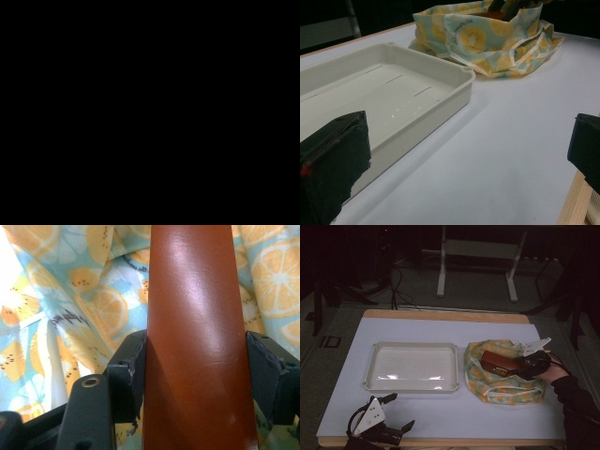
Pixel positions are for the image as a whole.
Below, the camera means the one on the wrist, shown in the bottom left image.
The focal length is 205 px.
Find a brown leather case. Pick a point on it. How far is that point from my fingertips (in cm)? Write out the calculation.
Where the fingertips would meet: at (191, 349), depth ≈ 11.2 cm
Brown leather case: at (193, 319), depth ≈ 9.4 cm
Ahead = object depth - fingertip depth = 9.4 - 11.2 = -1.8 cm
Right of the fingertips ≈ -0.1 cm
Down from the fingertips ≈ -1.5 cm
Total distance = √(ahead² + right² + down²) = √((-1.8)² + (-0.1)² + (-1.5)²) = 2.3 cm
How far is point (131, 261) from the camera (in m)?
0.188
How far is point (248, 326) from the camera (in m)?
0.162
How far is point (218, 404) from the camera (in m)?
0.083
